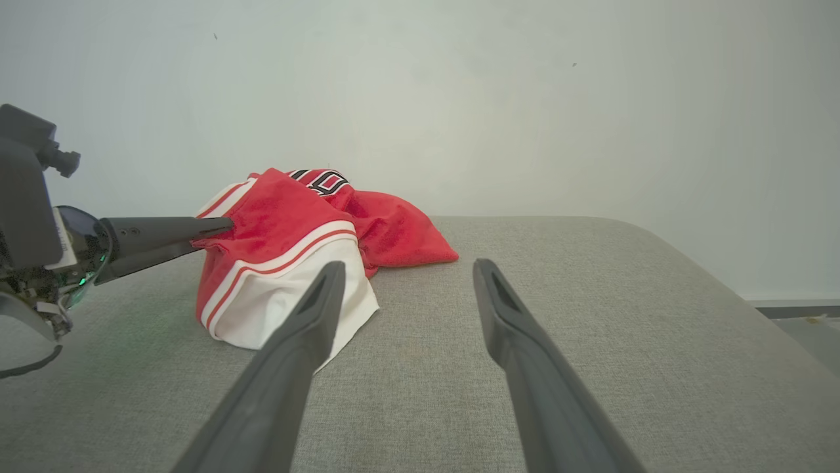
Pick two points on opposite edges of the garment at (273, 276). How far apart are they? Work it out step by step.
Physical size ~ 19.2 cm
Endpoints: (208, 329), (378, 193)
Size in pixels = sqrt((378 - 208)**2 + (329 - 193)**2) = 218 px
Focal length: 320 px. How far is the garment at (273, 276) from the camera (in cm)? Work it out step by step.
Depth = focal length * physical size / size in pixels = 320 * 19.2 / 218 = 28.2 cm
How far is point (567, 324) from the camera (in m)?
0.269
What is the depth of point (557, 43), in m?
0.497
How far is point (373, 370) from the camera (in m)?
0.228
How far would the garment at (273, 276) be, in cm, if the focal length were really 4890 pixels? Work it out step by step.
Depth = focal length * physical size / size in pixels = 4890 * 19.2 / 218 = 430.7 cm
